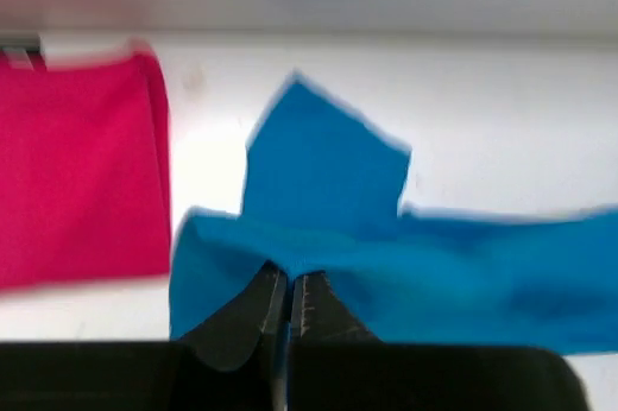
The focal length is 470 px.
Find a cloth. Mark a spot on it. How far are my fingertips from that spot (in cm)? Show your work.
Where the fingertips would meet: at (295, 264), depth: about 14.9 cm
Cloth: at (55, 189), depth: about 42.6 cm
Forward = object depth - fingertip depth = 42.6 - 14.9 = 27.7 cm
Right of the fingertips: about -23.1 cm
Down from the fingertips: about -3.8 cm
Straight-line distance = sqrt(forward^2 + right^2 + down^2) = sqrt(27.7^2 + (-23.1)^2 + (-3.8)^2) = 36.3 cm
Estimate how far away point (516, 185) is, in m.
0.54
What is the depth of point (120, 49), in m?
0.49
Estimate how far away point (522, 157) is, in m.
0.54
